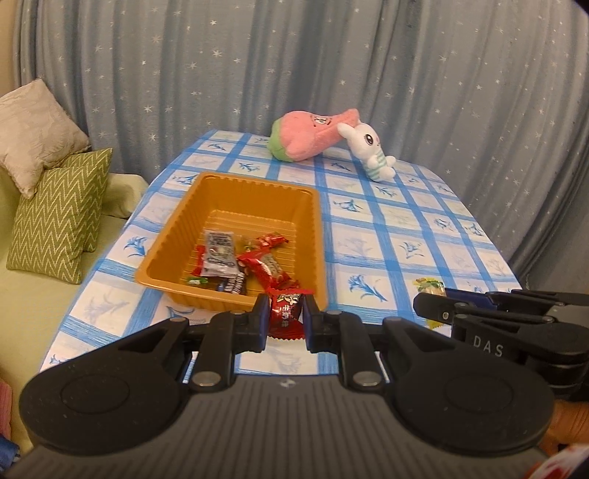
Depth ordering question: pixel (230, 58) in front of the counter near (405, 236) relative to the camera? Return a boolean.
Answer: false
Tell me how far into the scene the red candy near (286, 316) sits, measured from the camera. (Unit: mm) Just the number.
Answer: 139
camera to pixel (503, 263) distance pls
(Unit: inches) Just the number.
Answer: 19.8
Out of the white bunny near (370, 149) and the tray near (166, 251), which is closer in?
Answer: tray
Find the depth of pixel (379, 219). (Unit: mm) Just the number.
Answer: 561
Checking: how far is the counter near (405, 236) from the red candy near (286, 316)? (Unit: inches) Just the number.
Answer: 18.1
